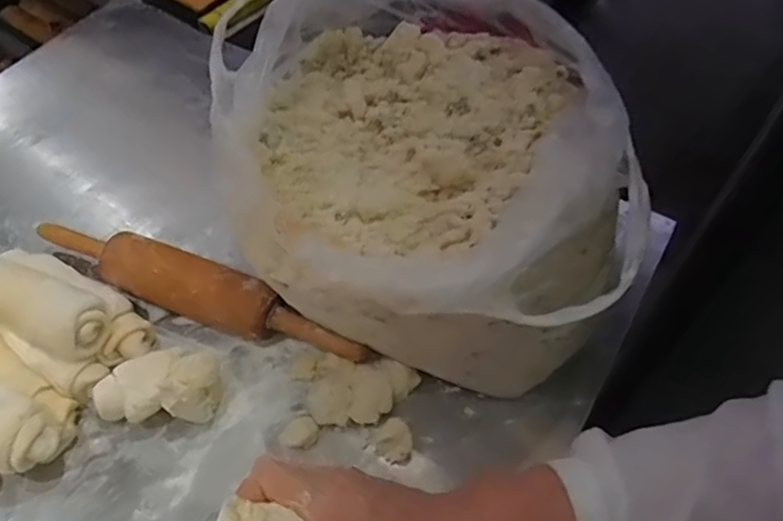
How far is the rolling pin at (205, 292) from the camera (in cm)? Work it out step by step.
Endpoints: (36, 228), (375, 356)
Real size ≈ 31.9 cm
Apparent size = √((375 − 36)² + (356 − 228)²) = 362 px
Focal length ≈ 620 px
Depth = focal length × real size / apparent size = 620 × 31.9 / 362 = 54.6 cm
